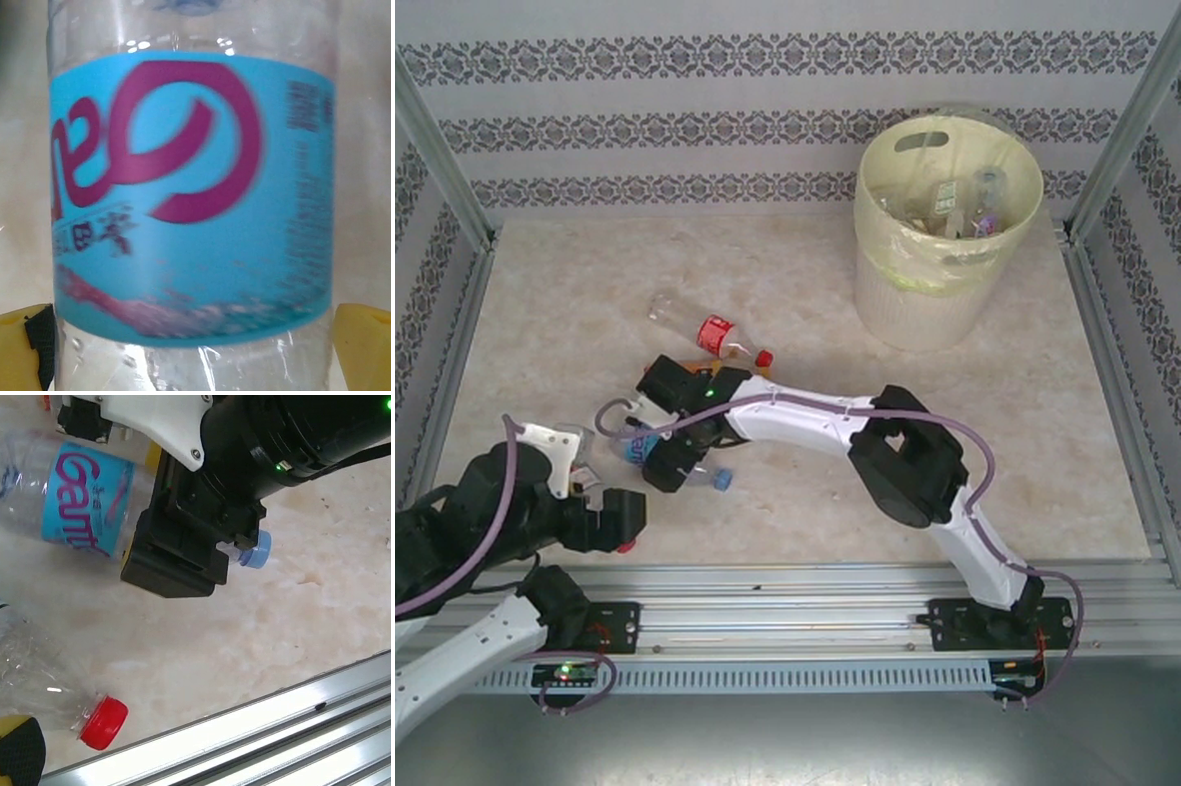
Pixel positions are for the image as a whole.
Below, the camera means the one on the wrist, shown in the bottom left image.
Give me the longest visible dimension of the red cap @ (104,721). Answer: 3.3 cm
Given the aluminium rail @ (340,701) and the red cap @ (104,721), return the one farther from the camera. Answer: the aluminium rail
